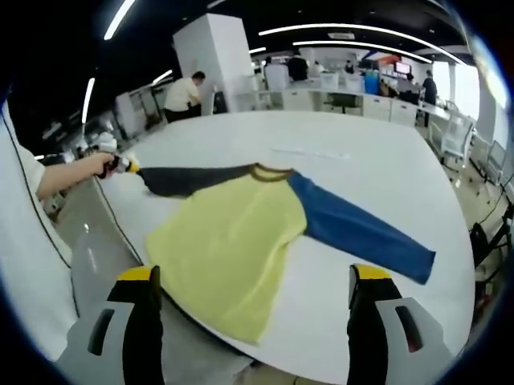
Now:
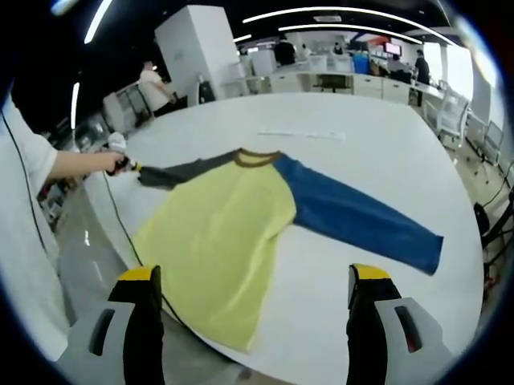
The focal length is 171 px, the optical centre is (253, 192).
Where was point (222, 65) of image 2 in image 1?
[236, 76]
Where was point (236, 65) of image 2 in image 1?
[250, 77]
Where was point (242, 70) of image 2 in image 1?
[255, 83]
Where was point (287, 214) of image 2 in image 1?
[298, 226]
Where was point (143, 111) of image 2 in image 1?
[154, 114]
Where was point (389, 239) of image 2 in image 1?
[386, 252]
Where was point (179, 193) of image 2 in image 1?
[197, 200]
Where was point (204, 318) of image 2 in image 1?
[218, 314]
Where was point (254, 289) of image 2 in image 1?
[267, 290]
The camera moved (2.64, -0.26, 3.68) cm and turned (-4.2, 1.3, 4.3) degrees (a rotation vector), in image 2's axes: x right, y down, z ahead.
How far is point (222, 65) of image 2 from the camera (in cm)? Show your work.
Same point in image 1: (236, 76)
Lens distortion: too large to triangulate
Depth by eye ~ 240.1 cm
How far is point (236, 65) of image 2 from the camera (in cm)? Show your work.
Same point in image 1: (250, 77)
Lens distortion: too large to triangulate
Depth by eye ~ 210.7 cm
